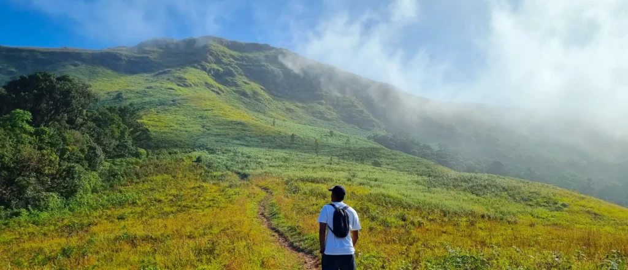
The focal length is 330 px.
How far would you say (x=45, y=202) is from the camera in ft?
87.4

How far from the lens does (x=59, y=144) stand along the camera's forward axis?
3291cm

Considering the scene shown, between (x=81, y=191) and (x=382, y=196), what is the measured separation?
29.2 meters

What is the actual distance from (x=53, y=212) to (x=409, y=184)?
45.1 meters

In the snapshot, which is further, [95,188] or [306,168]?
[306,168]

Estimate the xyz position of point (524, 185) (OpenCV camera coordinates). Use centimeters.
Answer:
(3593, 863, 5669)

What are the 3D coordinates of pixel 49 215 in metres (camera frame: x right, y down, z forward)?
(-19.92, 6.07, 25.02)

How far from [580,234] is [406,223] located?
10387 mm

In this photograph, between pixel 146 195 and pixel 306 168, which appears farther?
pixel 306 168

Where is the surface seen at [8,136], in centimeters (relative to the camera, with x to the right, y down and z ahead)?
(-2613, 13, 2847)

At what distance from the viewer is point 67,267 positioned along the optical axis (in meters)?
11.9

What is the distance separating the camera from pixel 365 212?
2362 cm

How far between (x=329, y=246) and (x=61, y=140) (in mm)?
37106

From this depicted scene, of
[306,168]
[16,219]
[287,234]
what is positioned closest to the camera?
[287,234]

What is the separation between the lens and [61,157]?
3306 cm

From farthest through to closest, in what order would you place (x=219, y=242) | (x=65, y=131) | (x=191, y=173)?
(x=191, y=173) → (x=65, y=131) → (x=219, y=242)

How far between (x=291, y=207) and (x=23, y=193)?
20.6 meters

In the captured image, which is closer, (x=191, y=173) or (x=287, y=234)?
(x=287, y=234)

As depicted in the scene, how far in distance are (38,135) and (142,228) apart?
2203cm

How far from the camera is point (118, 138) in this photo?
55188 millimetres

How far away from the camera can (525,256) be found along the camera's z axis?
12031mm

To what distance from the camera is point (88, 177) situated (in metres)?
34.8

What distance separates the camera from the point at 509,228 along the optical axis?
21766mm
